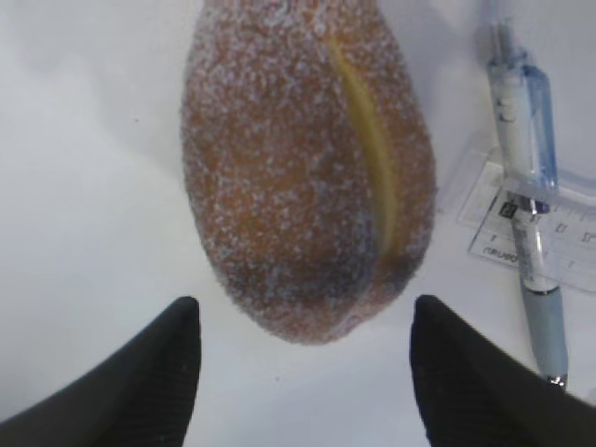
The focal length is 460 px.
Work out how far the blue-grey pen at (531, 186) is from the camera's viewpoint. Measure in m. 0.156m
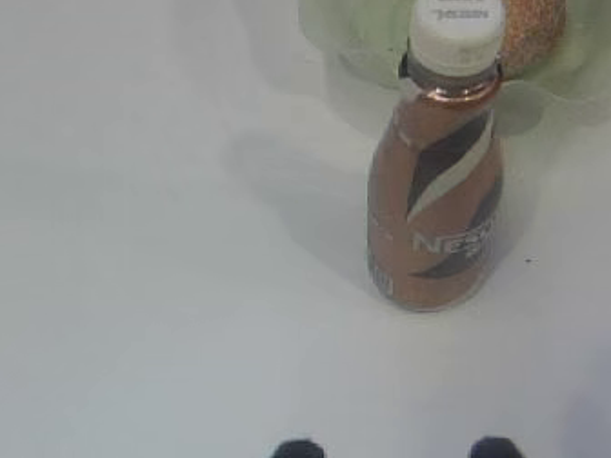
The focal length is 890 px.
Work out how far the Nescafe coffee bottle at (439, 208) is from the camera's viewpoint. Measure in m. 0.356m
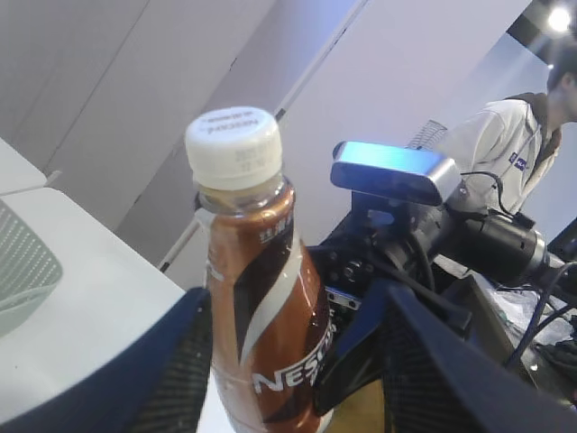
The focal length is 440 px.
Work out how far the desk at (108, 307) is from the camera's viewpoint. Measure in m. 0.662m
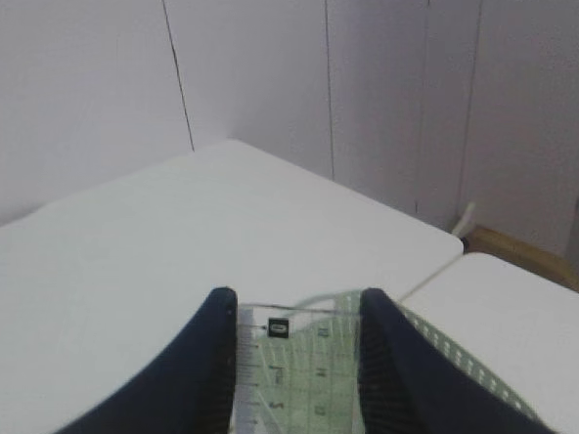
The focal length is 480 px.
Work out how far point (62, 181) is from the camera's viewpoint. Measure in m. 0.850m
